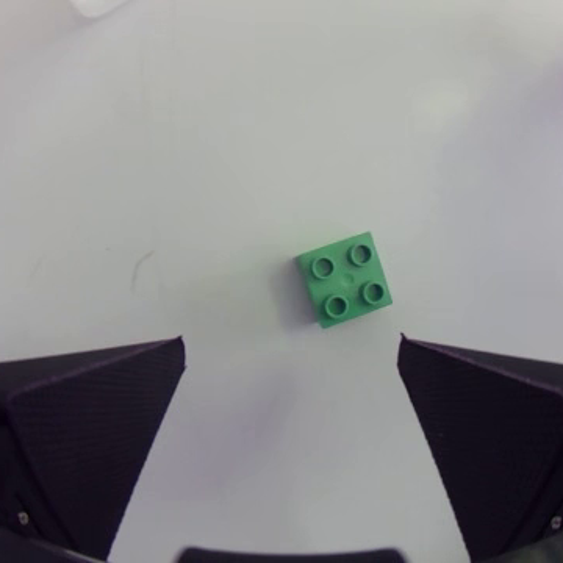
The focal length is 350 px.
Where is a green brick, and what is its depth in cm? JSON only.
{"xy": [341, 266], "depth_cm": 14.0}
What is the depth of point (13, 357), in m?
0.151
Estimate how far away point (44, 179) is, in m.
0.154
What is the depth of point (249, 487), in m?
0.154
